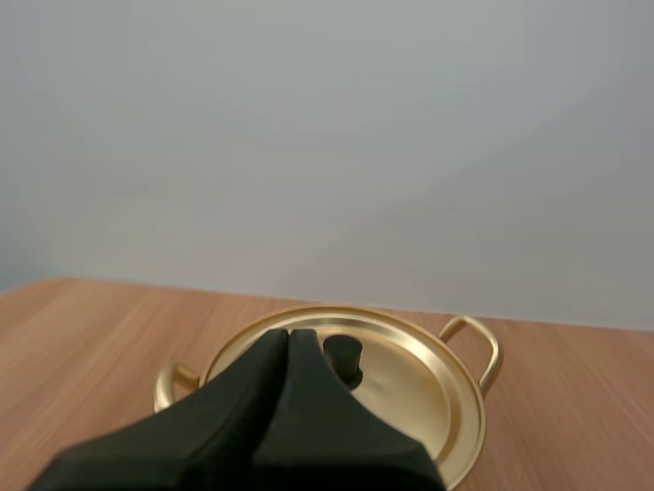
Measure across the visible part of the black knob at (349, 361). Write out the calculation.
Physical span ≈ 3.1 cm
Edge pixels: (335, 334), (360, 383)
Span in the image = √((360 − 335)² + (383 − 334)²) = 55 px
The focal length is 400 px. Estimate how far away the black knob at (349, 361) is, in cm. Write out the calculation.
Depth = focal length × physical span / span in the image = 400 × 3.1 / 55 = 22.5 cm
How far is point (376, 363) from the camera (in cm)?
26.0
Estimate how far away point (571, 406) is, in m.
0.330
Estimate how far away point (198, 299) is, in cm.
43.2
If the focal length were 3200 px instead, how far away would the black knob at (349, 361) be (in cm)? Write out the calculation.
Depth = focal length × physical span / span in the image = 3200 × 3.1 / 55 = 180.4 cm
